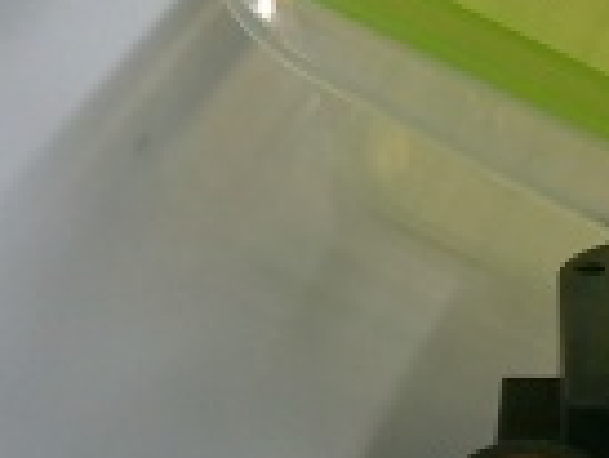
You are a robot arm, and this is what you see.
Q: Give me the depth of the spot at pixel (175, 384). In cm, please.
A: Maybe 12.2 cm.
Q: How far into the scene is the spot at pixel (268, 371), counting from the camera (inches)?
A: Depth: 4.8 in.
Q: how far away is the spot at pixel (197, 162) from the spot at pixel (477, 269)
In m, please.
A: Straight line: 0.041 m.
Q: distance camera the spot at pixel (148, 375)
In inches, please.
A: Approximately 4.8 in.
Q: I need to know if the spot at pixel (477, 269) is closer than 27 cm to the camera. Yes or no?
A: yes
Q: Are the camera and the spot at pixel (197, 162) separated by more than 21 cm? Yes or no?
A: no
